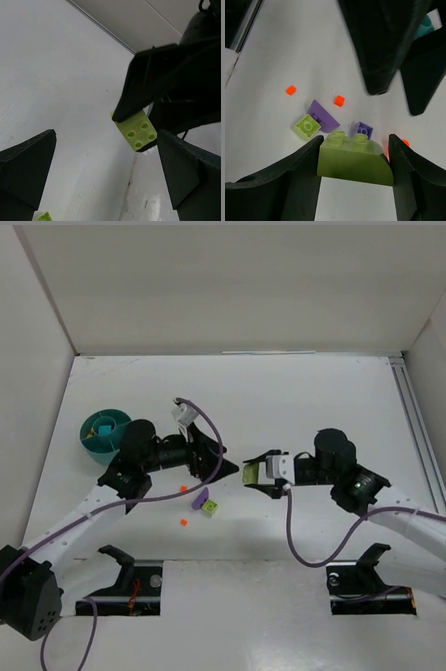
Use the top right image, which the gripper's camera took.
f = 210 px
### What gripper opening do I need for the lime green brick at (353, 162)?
~41 millimetres

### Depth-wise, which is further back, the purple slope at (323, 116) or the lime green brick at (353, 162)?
The purple slope

